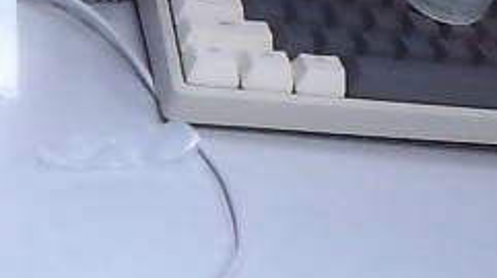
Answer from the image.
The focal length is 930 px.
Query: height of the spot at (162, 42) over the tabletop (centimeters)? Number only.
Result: 2
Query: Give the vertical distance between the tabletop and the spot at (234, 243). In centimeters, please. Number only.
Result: 0
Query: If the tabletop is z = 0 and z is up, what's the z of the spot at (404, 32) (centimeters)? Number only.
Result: 4
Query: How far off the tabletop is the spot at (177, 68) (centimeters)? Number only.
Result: 2
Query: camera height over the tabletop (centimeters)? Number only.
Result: 21
